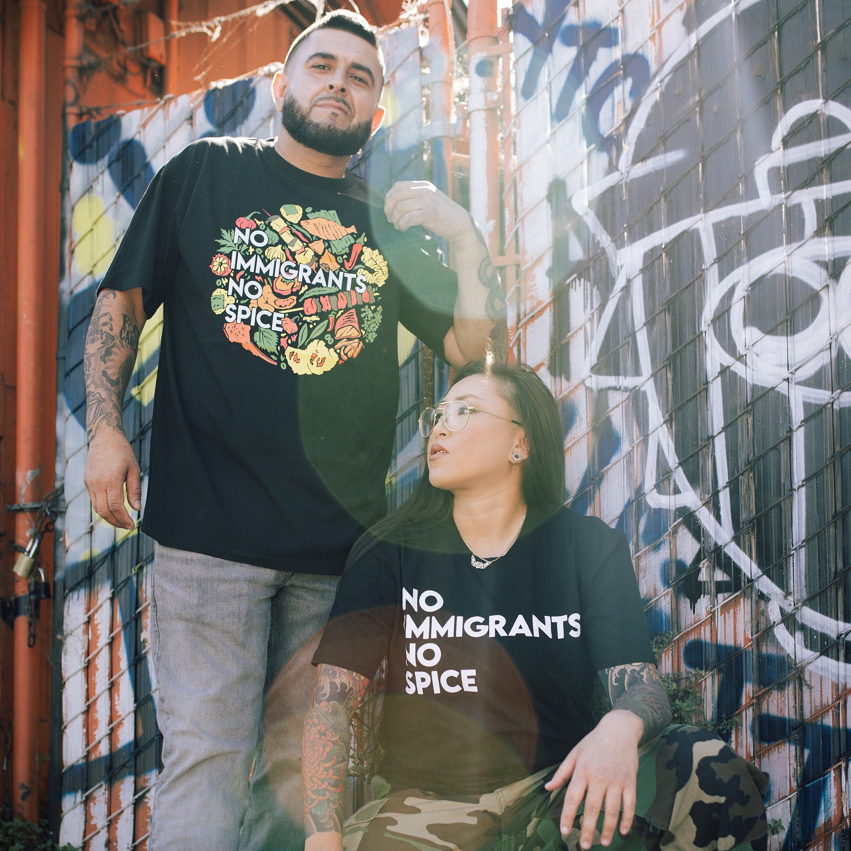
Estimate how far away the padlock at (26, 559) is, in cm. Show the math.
Edges: (38, 535), (19, 576)
True size ≈ 18.3 cm
Apparent size = √((38 - 19)² + (576 - 535)²) = 45 px
Focal length ≈ 710 px
Depth = focal length · true size / apparent size = 710 · 18.3 / 45 = 288.7 cm
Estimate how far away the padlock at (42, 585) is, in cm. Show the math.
Edges: (38, 564), (38, 601)
True size ≈ 16.0 cm
Apparent size = 601 - 564 = 37 px
Depth = focal length · true size / apparent size = 710 · 16.0 / 37 = 307.0 cm
